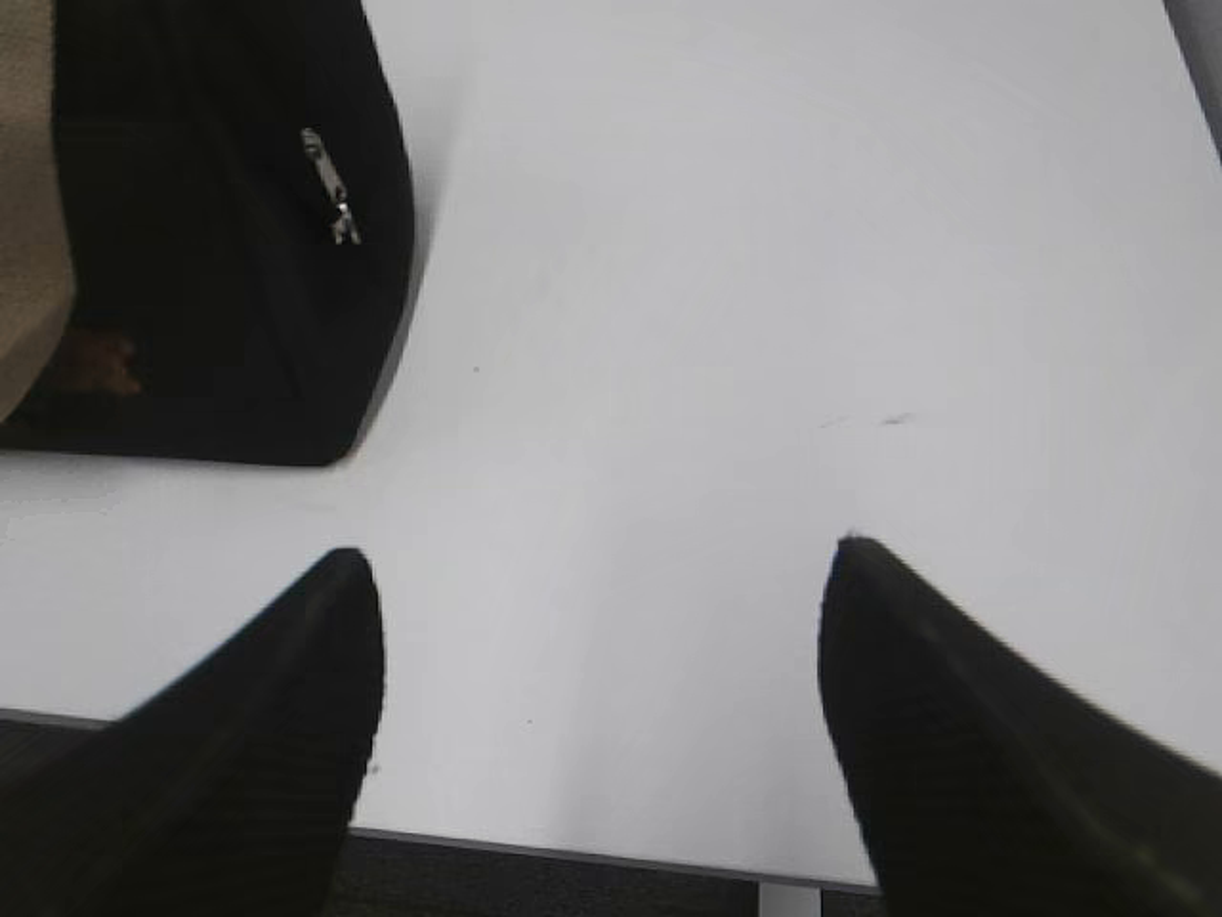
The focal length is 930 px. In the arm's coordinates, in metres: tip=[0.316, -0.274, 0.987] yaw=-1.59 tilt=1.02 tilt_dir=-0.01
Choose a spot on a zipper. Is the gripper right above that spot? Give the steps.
Zipper: pixel (346, 230)
Going straight down, the gripper lands at: (605, 885)
Offset right in the picture ≈ -0.092 m
Offset up in the picture ≈ 0.206 m
Picture right, in the arm's axes = (cos(yaw), sin(yaw)) = (cos(-1.59), sin(-1.59)) = (-0.019, -1.000)
Picture up, in the arm's axes = (-sin(yaw), cos(yaw)) = (1.000, -0.019)
Move = offset right · picture right + offset up · picture up = -0.092 · (-0.019, -1.000) + 0.206 · (1.000, -0.019) = (0.208, 0.088) m
New position = tip + move = (0.316, -0.274) + (0.208, 0.088) = (0.524, -0.186) m
Length of the move = √(0.208² + 0.088²) = 0.226 m
Lined up (within 0.02 m)? 0.226 ≥ 0.02, so no
